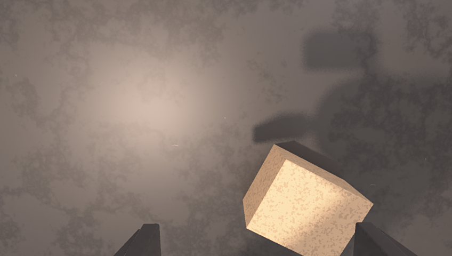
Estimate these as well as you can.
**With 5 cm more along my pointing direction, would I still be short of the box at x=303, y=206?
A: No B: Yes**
B

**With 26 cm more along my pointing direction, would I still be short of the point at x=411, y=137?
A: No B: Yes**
A

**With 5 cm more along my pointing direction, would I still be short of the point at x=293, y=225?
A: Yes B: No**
A

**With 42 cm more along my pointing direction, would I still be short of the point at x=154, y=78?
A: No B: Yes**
A

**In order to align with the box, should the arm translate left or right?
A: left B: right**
B

